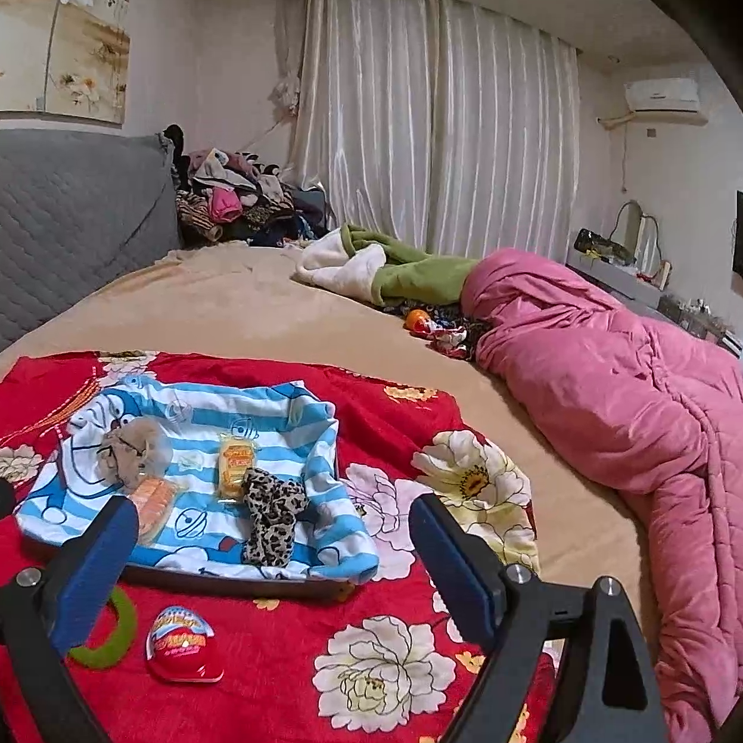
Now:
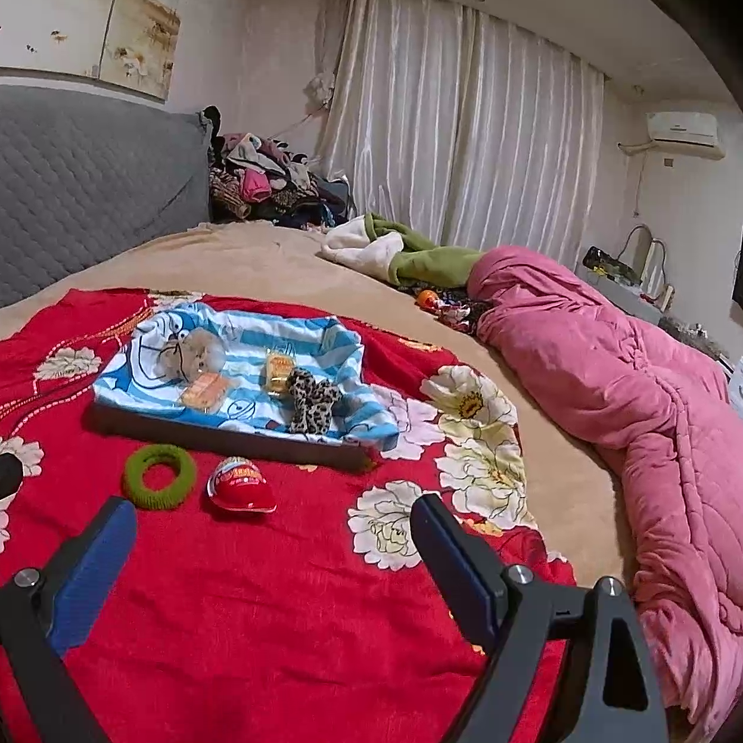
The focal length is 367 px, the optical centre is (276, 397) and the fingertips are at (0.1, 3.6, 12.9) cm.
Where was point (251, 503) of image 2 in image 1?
[196, 668]
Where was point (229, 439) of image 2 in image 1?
[171, 579]
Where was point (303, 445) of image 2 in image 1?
[258, 584]
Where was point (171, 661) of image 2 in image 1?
out of view
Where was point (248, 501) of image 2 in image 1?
[191, 668]
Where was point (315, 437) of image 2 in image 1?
[273, 571]
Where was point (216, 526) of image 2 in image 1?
[160, 691]
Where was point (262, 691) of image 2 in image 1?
out of view
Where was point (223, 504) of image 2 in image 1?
[163, 672]
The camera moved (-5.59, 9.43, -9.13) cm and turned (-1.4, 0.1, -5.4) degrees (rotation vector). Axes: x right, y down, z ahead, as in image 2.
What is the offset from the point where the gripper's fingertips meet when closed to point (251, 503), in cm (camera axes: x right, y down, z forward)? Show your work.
Same point in image 1: (196, 668)
Lens distortion: too large to triangulate
Estimated depth ≈ 29.7 cm
Right of the camera ≈ -2.1 cm
Down from the camera ≈ 8.9 cm
From the fingertips = (right, down, depth) - fingertips = (-2.1, 8.9, 29.7) - (0.1, 3.6, 12.9) = (-2.2, 5.3, 16.8) cm
Would the fingertips close on that exact spot? no
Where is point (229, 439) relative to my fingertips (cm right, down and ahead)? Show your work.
Same point in image 1: (171, 579)
Lens distortion: too large to triangulate
Estimated depth ≈ 36.9 cm
Right of the camera = (x - centre x) × depth / focal length = (229 - 276) × 36.9 / 367 = -4.7 cm
Down from the camera = (y - centre y) × depth / focal length = (439 - 397) × 36.9 / 367 = 4.2 cm
From the fingertips = (right, down, depth) - fingertips = (-4.7, 4.2, 36.9) - (0.1, 3.6, 12.9) = (-4.8, 0.6, 24.0) cm
Would the fingertips close on that exact spot? no
